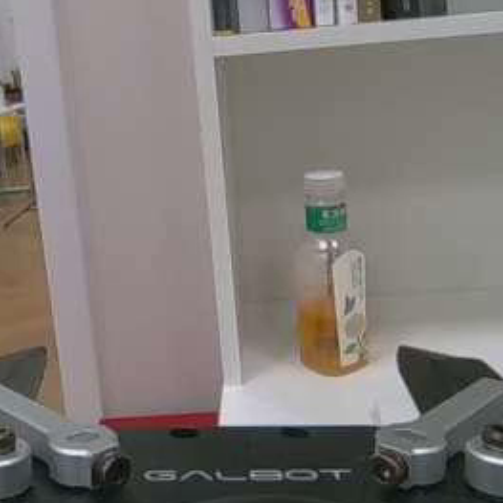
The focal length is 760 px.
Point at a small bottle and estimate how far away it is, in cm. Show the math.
Position in the image: (331, 322)
Opposite edges: (295, 274), (363, 271)
Apparent size = √((363 - 295)² + (274 - 271)²) = 68 px
Physical size ≈ 6.8 cm
Depth = focal length × physical size / apparent size = 760 × 6.8 / 68 = 76.0 cm
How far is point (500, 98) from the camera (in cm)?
90.4
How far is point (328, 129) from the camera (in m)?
0.934
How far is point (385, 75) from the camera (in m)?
0.913
